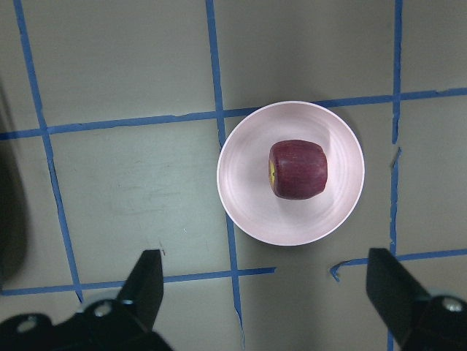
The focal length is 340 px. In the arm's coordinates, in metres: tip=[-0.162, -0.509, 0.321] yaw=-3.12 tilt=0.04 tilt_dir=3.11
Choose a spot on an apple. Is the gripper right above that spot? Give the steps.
Apple: pixel (298, 170)
Going straight down, the gripper lands at: (244, 154)
Gap right in the picture ≈ 0.060 m
Gap up in the picture ≈ -0.008 m
Picture right, in the arm's axes = (cos(yaw), sin(yaw)) = (cos(-3.12), sin(-3.12)) = (-1.000, -0.022)
Picture up, in the arm's axes = (-sin(yaw), cos(yaw)) = (0.022, -1.000)
Move = gap right × picture right + gap up × picture up = 0.060 × (-1.000, -0.022) + (-0.008) × (0.022, -1.000) = (-0.060, 0.007) m
Target = tip + move = (-0.162, -0.509) + (-0.060, 0.007) = (-0.222, -0.502) m
Distance to move = √((-0.060)² + 0.007²) = 0.060 m
Lined up (within 0.02 m)? 0.060 ≥ 0.02, so no
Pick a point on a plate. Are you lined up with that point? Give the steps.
Plate: pixel (245, 198)
Going straight down, the gripper lands at: (244, 154)
Gap right in the picture ≈ 0.001 m
Gap up in the picture ≈ -0.063 m
Picture right, in the arm's axes = (cos(yaw), sin(yaw)) = (cos(-3.12), sin(-3.12)) = (-1.000, -0.022)
Picture up, in the arm's axes = (-sin(yaw), cos(yaw)) = (0.022, -1.000)
Move = gap right × picture right + gap up × picture up = 0.001 × (-1.000, -0.022) + (-0.063) × (0.022, -1.000) = (-0.002, 0.063) m
Target = tip + move = (-0.162, -0.509) + (-0.002, 0.063) = (-0.164, -0.446) m
Distance to move = √((-0.002)² + 0.063²) = 0.063 m
Lined up (within 0.02 m)? 0.063 ≥ 0.02, so no
